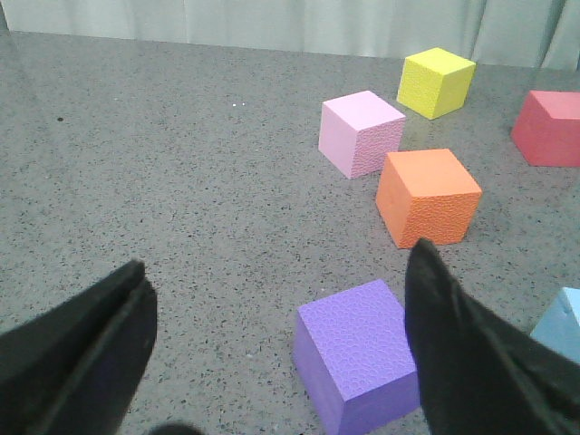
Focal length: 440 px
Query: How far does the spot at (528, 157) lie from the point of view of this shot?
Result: About 49.3 cm
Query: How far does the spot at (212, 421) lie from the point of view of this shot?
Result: About 27.1 cm
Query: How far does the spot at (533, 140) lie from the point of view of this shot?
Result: About 48.6 cm
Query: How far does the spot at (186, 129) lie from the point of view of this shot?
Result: About 52.1 cm
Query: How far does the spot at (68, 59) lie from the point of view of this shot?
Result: About 65.2 cm
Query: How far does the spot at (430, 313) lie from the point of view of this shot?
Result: About 10.0 cm
